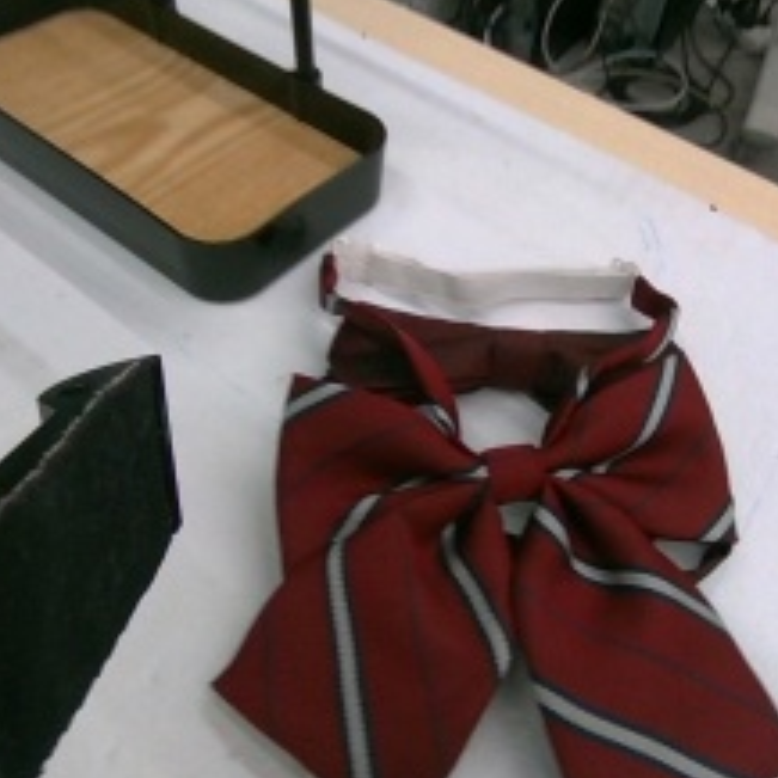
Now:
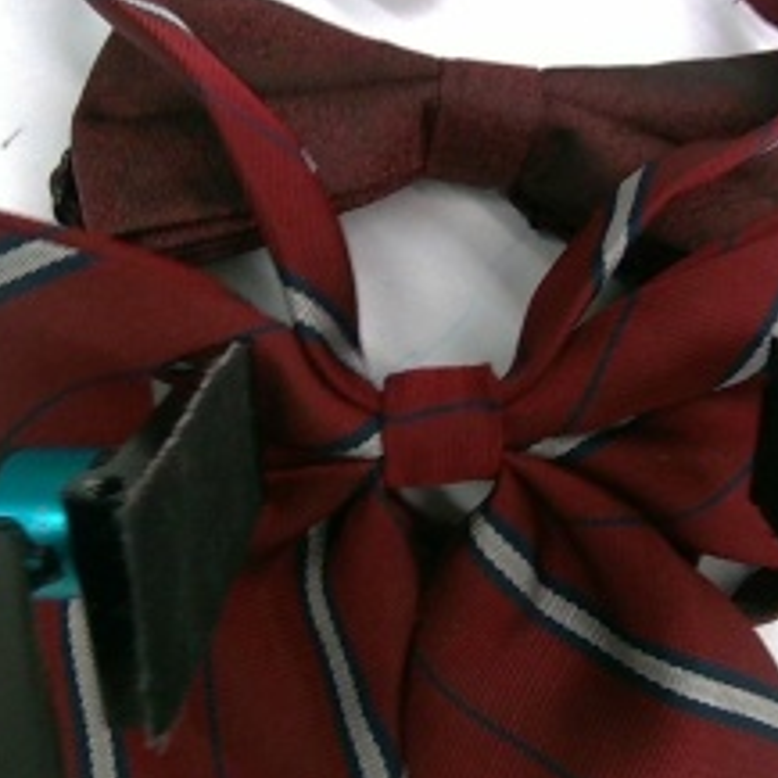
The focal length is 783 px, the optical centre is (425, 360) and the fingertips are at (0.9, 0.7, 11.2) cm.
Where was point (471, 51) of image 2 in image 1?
[505, 334]
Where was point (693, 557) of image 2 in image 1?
[649, 535]
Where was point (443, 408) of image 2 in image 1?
[512, 455]
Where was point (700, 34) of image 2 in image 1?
[614, 322]
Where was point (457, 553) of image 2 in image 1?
[525, 540]
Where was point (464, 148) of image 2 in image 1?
[509, 363]
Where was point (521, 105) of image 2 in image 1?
[534, 344]
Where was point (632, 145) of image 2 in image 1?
[586, 358]
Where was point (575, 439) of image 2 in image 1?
[575, 470]
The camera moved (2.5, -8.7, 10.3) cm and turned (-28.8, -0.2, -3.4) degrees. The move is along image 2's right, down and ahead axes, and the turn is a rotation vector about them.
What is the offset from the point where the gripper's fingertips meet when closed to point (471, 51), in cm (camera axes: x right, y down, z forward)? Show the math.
Same point in image 1: (505, 334)
Lens distortion: small
With the camera's turn undone = (505, 334) rotated by (28.8, 0.2, 3.4) degrees = (536, -99)
Disparity in y = -99 − 51 = -150 px
Pixels from centre = -99 − 360 = -459 px
Depth = (focal length × move down − pixels from centre × move ahead) ÷ disparity = (783 × (-8.7) − (-459) × 10.3) ÷ (-150) = (-6812.1 − (-4727.7)) ÷ (-150) = -2084.4 ÷ (-150) = 13.9 cm
Right of the camera = (x − centre x) × depth ÷ focal length = (471 − 425) × 13.9 ÷ 783 = 0.8 cm
Down from the camera = (y − centre y) × depth ÷ focal length = (51 − 360) × 13.9 ÷ 783 = -5.5 cm
From the fingertips = (right, down, depth) − fingertips = (0.8, -5.5, 13.9) − (0.9, 0.7, 11.2) = (-0.1, -6.2, 2.7) cm
Between the fingers? no
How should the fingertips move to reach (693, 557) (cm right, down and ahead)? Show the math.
Same point in image 1: (649, 535)
Lens distortion: small
With the camera's turn undone = (649, 535) rotated by (28.8, 0.2, 3.4) degrees = (656, 146)
Disparity in y = 146 − 557 = -411 px
Pixels from centre = 146 − 360 = -214 px
Depth = (focal length × move down − pixels from centre × move ahead) ÷ disparity = (783 × (-8.7) − (-214) × 10.3) ÷ (-411) = (-6812.1 − (-2204.2)) ÷ (-411) = -4607.9 ÷ (-411) = 11.2 cm
Right of the camera = (x − centre x) × depth ÷ focal length = (693 − 425) × 11.2 ÷ 783 = 3.8 cm
Down from the camera = (y − centre y) × depth ÷ focal length = (557 − 360) × 11.2 ÷ 783 = 2.8 cm
From the fingertips = (right, down, depth) − fingertips = (3.8, 2.8, 11.2) − (0.9, 0.7, 11.2) = (2.9, 2.1, 0.0) cm
Between the fingers? no
